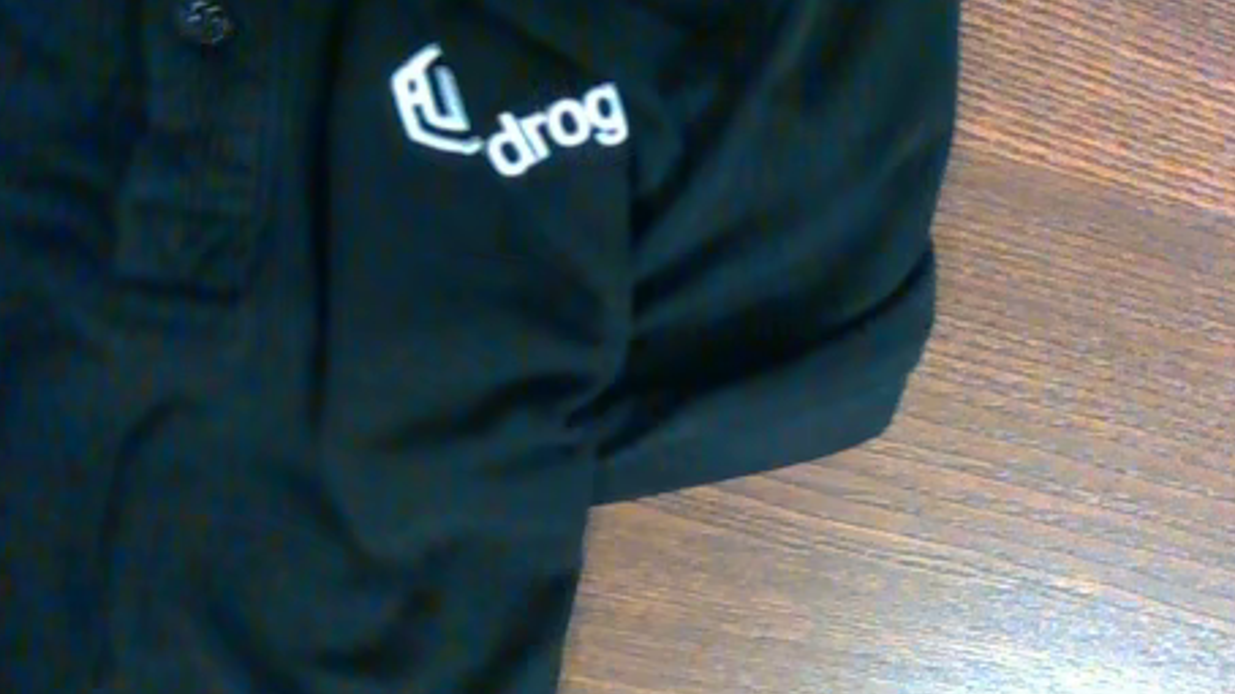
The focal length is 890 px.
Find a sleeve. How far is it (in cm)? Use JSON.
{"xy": [795, 129], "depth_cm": 18.7}
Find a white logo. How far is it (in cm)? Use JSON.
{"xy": [583, 118], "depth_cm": 18.2}
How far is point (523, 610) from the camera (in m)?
0.21
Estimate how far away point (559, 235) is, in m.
0.19
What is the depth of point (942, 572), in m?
0.23
